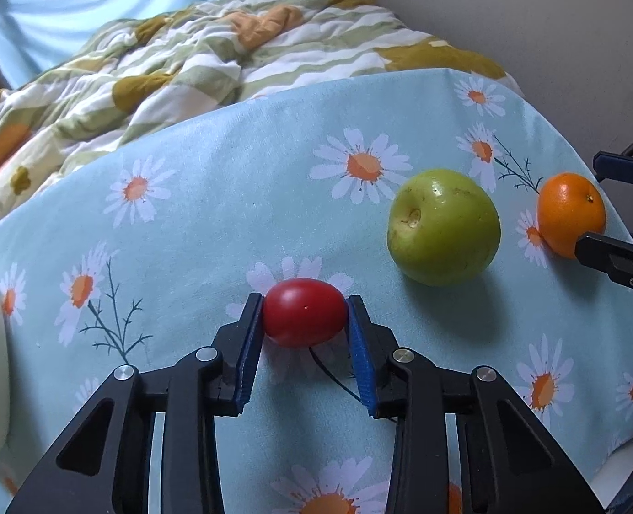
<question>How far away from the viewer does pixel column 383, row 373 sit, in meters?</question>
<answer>0.076m</answer>
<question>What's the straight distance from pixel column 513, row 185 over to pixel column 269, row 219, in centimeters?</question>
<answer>17.2cm</answer>
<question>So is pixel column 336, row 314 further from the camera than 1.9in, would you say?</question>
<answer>yes</answer>
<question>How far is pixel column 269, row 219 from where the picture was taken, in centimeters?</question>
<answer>14.8cm</answer>
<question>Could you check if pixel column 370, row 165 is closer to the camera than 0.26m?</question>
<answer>yes</answer>
